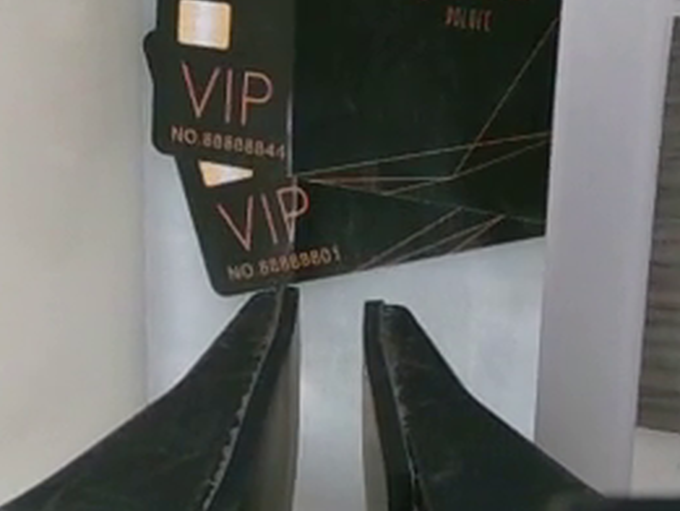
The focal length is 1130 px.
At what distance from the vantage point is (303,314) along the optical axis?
21.8 centimetres

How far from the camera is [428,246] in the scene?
203 millimetres

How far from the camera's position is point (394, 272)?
209mm

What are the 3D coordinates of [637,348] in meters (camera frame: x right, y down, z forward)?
(0.031, 0.010, 0.118)

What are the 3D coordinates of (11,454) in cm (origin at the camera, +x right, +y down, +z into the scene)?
(-5.8, 3.5, 20.2)

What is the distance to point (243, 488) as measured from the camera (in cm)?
9.2

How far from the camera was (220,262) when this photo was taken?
0.730 feet

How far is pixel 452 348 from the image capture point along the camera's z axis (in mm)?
208

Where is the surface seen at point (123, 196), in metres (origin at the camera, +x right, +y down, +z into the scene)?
(-0.043, -0.012, 0.223)

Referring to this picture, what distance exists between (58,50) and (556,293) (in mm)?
114

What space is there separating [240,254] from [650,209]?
0.117 meters

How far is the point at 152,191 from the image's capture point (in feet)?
0.744

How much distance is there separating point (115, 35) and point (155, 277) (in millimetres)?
51

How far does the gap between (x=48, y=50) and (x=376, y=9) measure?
0.058 meters

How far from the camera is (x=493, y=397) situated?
20.7 centimetres

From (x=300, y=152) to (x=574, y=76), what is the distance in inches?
3.95

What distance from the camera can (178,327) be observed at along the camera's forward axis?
0.764ft
